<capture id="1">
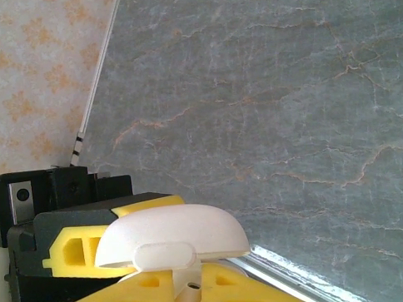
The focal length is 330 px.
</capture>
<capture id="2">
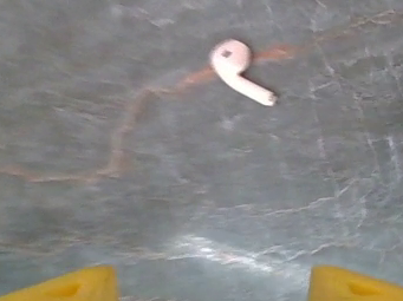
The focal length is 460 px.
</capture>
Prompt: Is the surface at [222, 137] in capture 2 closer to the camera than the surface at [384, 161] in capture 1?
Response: Yes.

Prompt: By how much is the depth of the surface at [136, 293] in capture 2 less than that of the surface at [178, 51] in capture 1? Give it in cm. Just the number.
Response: 27.3

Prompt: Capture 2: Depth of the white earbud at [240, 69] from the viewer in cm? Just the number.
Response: 19.4

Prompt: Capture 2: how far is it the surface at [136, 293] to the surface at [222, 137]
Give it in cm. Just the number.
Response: 9.3

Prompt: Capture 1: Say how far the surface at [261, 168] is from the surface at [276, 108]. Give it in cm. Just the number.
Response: 7.6

